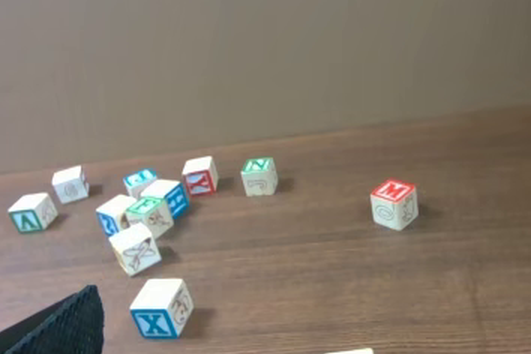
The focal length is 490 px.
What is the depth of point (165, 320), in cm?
34.2
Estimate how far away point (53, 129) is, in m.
0.648
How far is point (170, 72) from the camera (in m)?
0.611
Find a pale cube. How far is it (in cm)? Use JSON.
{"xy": [164, 306], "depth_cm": 33.8}
